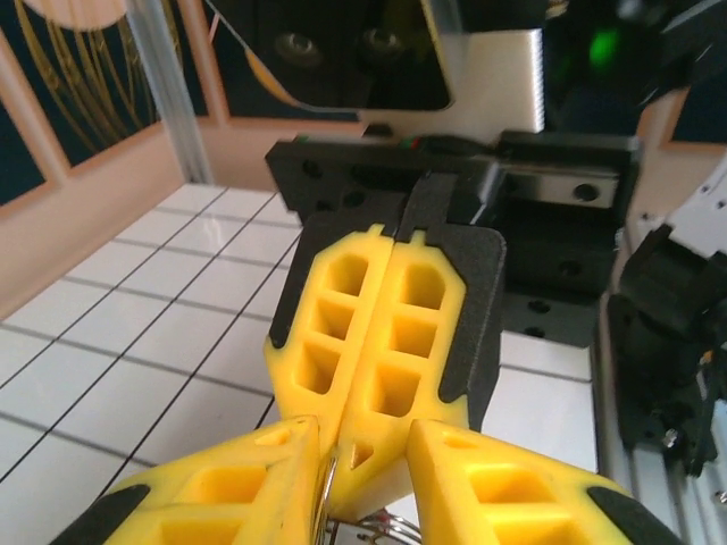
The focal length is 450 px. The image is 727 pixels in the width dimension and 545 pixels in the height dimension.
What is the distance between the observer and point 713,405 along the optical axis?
0.388 metres

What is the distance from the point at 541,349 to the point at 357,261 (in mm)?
422

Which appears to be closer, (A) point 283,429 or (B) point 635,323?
(A) point 283,429

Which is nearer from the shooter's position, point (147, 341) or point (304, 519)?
point (304, 519)

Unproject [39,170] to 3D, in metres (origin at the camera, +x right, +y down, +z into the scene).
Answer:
(-0.452, -0.146, 0.624)

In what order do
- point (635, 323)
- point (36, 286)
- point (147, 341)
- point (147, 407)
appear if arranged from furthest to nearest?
point (36, 286), point (147, 341), point (147, 407), point (635, 323)

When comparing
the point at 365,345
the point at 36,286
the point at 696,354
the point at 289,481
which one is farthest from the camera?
the point at 36,286

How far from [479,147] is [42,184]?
2.321 ft

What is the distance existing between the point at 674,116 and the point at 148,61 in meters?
0.813

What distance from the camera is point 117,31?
710 mm

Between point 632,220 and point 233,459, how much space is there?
72.3 centimetres

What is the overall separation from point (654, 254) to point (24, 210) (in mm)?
751

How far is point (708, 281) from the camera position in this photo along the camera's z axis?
332 mm

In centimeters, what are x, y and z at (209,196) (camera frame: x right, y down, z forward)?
(-27.4, -14.1, 80.9)

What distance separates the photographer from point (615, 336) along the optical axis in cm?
46.3

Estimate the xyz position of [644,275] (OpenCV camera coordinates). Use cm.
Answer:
(23.6, 0.0, 37.2)

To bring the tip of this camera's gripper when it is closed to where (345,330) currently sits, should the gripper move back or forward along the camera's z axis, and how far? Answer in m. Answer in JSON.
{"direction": "forward", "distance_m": 0.018}

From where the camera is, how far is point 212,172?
0.906 m

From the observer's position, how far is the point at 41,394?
1.561 feet

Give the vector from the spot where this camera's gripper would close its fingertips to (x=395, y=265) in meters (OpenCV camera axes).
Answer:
(0.007, -0.037, 0.013)

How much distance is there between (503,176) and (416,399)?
0.061 meters

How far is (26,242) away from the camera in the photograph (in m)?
0.621

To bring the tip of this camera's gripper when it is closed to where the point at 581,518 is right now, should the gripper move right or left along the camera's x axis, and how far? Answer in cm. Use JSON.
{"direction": "right", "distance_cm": 2.7}

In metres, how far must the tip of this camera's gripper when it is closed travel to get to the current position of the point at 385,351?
0.019

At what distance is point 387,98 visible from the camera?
103mm

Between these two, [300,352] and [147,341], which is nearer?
[300,352]

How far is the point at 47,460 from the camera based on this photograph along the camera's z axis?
1.356 feet
